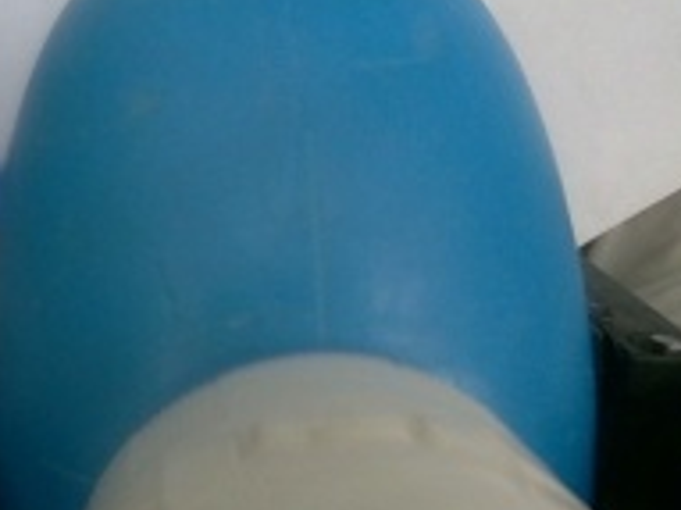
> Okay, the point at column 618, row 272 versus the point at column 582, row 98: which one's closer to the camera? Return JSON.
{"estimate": "point at column 582, row 98"}
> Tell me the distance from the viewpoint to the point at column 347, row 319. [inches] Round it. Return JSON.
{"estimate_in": 3}
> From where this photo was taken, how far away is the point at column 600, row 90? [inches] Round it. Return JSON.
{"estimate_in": 16}
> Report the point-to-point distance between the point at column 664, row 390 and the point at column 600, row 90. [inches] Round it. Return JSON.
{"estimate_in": 14}
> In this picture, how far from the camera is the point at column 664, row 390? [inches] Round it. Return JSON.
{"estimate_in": 3}
